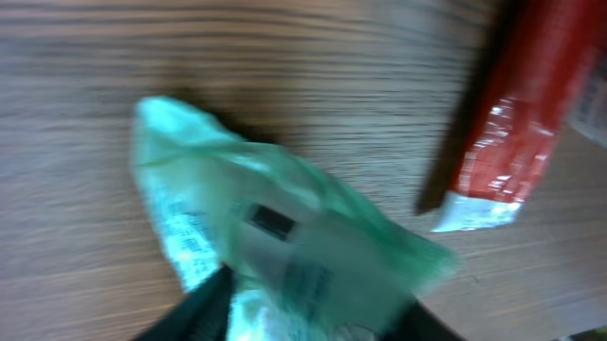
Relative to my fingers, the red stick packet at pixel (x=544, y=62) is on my right.
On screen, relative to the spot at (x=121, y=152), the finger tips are lower.
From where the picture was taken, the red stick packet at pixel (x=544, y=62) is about 86 mm away.
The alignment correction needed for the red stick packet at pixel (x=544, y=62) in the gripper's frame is 70 mm to the right and 63 mm up.
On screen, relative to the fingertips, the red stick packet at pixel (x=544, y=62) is higher.
